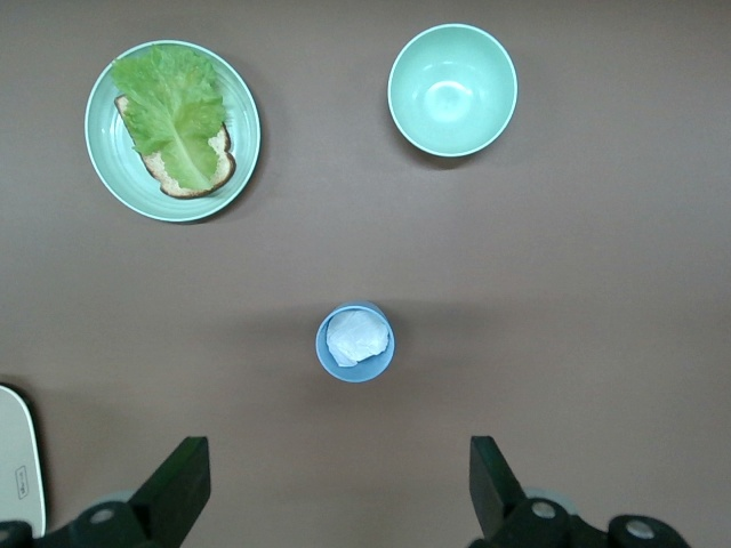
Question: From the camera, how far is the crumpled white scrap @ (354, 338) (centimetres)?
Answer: About 48.8 centimetres from the camera.

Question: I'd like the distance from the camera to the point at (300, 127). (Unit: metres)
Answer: 0.519 metres or so.

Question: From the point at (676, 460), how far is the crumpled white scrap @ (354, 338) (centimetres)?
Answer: Looks like 44.8 centimetres.

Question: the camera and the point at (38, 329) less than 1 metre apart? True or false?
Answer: True.

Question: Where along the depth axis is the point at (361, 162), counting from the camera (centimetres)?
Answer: Looks like 52.3 centimetres.

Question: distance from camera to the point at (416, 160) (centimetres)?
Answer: The camera is 52.1 centimetres from the point at (416, 160).

